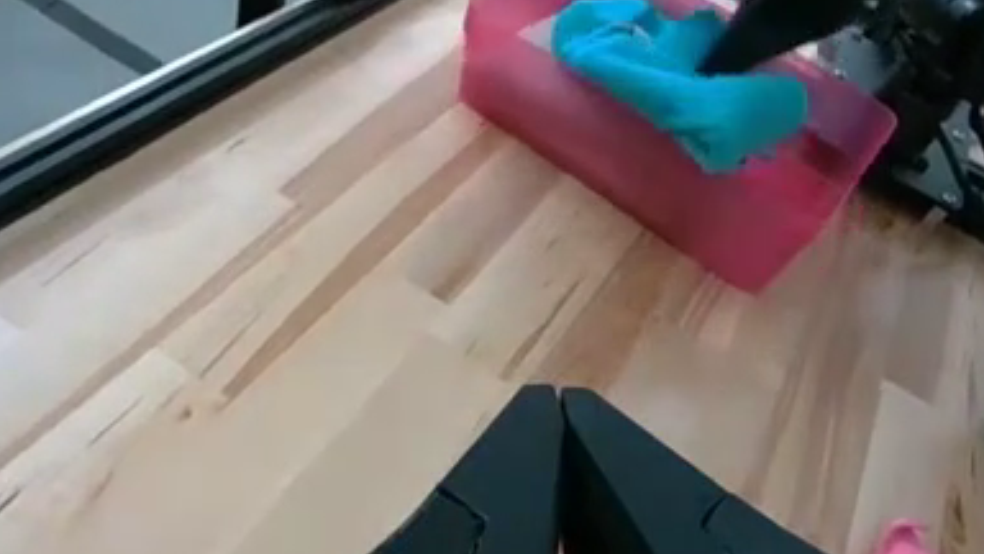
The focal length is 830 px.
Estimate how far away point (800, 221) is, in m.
0.451
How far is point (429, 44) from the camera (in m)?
0.585
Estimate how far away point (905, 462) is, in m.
0.438
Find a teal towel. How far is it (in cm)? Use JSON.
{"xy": [634, 50], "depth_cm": 49.3}
